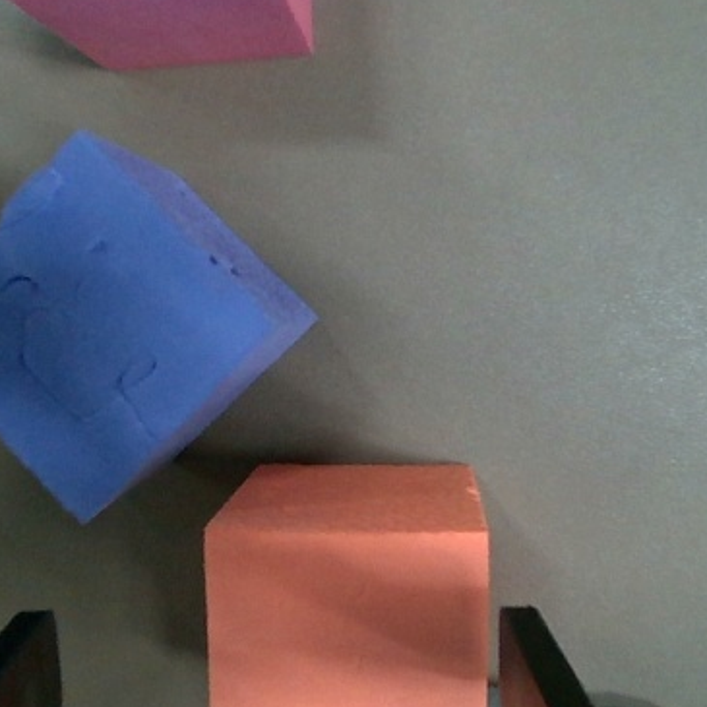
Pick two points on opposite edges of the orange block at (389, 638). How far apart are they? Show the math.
Actual span ≈ 5.6 cm
Edge pixels: (210, 638), (487, 638)
Span in the image = 487 − 210 = 277 px
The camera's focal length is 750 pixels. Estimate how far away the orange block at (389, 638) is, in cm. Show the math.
Distance = focal length × actual span ÷ span in the image = 750 × 5.6 ÷ 277 = 15.2 cm
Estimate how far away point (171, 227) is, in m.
0.152
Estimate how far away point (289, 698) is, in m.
0.153
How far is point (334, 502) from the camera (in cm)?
17.3
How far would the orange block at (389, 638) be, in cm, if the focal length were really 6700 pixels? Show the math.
Distance = focal length × actual span ÷ span in the image = 6700 × 5.6 ÷ 277 = 135.5 cm
